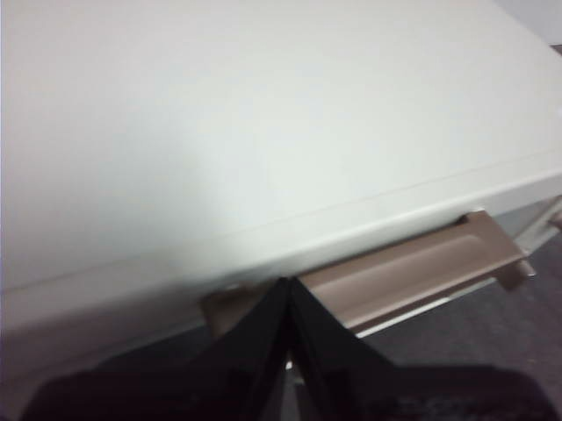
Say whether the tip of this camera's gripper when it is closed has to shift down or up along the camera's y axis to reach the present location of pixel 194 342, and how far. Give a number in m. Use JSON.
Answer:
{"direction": "down", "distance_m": 0.022}

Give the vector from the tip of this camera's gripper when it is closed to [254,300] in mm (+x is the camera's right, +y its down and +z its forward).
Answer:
(-12, 1, 12)

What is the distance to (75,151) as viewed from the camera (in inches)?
5.79

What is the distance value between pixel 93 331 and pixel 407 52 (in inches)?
8.54

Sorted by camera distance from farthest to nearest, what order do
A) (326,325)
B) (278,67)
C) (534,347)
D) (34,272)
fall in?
(534,347) → (278,67) → (34,272) → (326,325)

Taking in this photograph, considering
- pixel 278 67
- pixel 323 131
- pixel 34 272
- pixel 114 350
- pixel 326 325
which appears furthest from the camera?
pixel 278 67

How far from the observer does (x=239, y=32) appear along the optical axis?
21.8 centimetres

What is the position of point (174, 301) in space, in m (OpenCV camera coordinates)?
(-0.037, 0.030, 0.131)

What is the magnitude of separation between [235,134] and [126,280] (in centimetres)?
7.6

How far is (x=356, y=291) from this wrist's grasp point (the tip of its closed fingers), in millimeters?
32

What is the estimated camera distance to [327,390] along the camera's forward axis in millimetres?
68

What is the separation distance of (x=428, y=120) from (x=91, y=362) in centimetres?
17.9

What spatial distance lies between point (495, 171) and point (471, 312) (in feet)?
0.792

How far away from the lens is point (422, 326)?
36.1cm

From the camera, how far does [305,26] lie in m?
0.235

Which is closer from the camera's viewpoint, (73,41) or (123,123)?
(123,123)

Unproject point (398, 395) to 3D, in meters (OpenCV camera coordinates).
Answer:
(0.014, 0.024, 0.052)

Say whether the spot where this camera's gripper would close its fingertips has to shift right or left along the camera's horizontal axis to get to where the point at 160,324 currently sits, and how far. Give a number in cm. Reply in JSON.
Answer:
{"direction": "left", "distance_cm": 4.6}

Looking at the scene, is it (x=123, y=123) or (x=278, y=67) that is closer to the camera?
(x=123, y=123)

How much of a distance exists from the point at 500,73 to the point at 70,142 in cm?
23.4

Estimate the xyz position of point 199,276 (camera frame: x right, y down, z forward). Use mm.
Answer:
(-28, 21, 127)

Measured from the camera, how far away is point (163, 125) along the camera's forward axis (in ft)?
0.535

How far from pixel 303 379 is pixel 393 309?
58 mm

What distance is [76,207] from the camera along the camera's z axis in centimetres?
13.3

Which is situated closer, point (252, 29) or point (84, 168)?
point (84, 168)

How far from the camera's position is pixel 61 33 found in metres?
0.189

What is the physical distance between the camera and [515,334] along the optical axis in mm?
372
